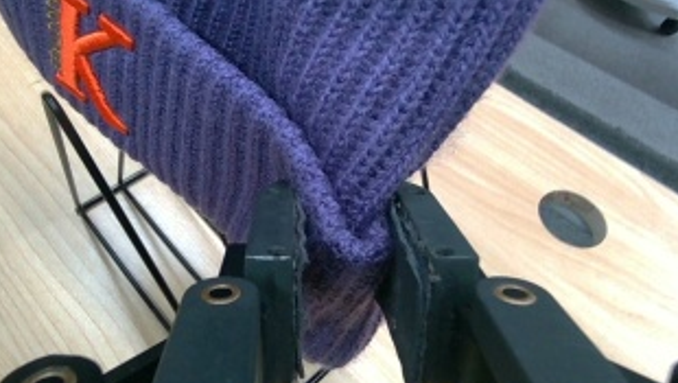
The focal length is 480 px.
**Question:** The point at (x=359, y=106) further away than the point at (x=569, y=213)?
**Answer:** No.

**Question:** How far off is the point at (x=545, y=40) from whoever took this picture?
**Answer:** 1488 mm.

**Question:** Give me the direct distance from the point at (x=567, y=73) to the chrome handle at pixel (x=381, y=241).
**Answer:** I don't see the chrome handle anywhere in the frame.

